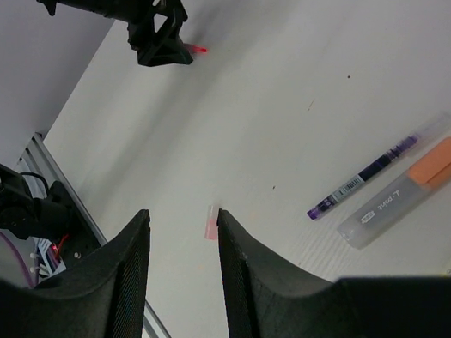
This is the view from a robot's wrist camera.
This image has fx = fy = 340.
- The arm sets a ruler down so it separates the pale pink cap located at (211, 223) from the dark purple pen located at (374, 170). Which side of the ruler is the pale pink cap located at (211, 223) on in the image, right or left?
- left
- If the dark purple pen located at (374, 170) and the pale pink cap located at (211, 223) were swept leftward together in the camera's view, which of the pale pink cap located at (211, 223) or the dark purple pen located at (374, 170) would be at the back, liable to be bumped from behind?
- the dark purple pen
